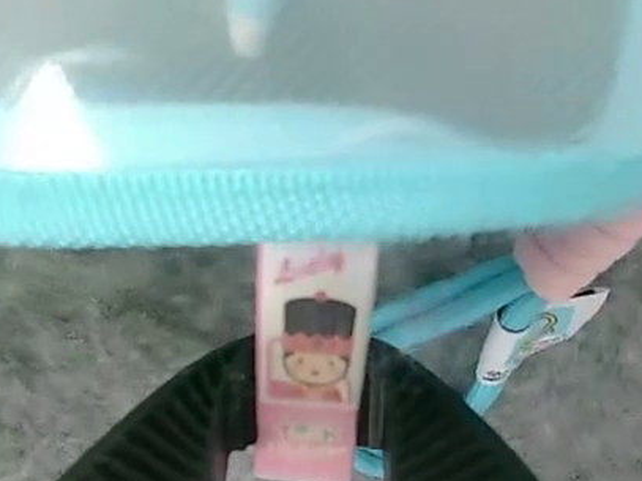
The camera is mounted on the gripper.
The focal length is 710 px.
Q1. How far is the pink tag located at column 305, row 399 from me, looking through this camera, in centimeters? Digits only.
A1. 11.9

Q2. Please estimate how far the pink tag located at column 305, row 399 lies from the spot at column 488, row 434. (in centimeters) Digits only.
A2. 3.1

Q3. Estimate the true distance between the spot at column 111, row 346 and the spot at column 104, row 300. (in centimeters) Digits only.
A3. 1.4

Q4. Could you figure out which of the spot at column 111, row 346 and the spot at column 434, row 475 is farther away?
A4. spot at column 111, row 346

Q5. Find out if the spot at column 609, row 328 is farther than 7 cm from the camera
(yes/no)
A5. Yes.

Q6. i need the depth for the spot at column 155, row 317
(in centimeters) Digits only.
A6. 18.5

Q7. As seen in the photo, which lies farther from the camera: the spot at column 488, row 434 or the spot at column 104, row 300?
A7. spot at column 104, row 300

